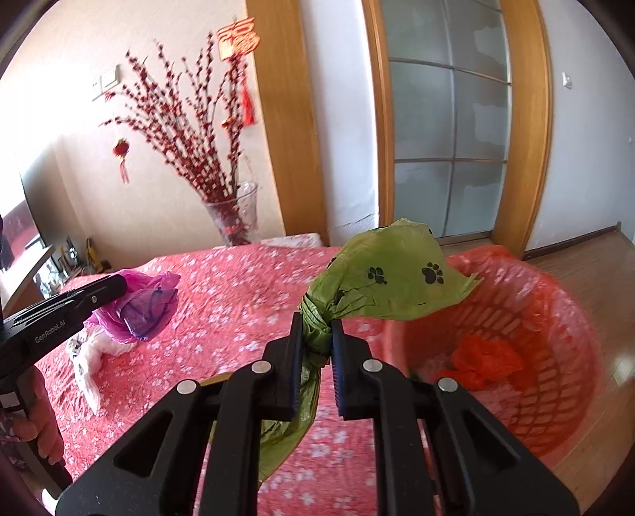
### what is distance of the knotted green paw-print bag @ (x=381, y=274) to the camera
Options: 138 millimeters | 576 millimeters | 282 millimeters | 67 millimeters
138 millimeters

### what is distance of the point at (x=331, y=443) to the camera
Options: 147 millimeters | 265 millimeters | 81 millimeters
147 millimeters

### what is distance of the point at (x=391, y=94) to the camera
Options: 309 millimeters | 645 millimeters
645 millimeters

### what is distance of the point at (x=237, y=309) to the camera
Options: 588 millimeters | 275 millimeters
275 millimeters

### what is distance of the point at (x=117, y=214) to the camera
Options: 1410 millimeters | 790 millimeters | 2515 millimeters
790 millimeters

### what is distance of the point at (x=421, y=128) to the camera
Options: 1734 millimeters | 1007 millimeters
1007 millimeters

